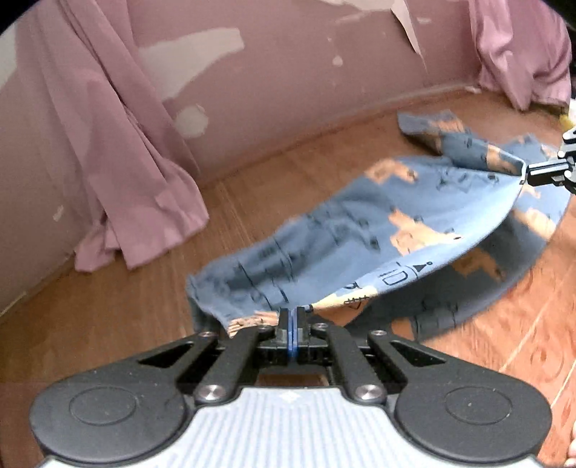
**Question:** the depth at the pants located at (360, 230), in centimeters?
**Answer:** Roughly 27.2 cm

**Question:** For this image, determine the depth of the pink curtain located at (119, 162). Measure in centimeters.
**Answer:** Roughly 36.6 cm

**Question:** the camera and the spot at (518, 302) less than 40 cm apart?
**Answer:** Yes

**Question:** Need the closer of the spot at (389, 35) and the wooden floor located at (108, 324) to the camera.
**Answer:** The wooden floor located at (108, 324)

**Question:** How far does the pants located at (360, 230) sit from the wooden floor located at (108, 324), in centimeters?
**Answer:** Roughly 33.0 cm

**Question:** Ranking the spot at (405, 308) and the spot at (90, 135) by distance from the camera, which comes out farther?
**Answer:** The spot at (90, 135)

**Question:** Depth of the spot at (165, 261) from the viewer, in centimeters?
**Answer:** Roughly 34.2 cm

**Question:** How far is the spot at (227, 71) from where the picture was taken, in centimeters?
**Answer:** Roughly 44.0 cm

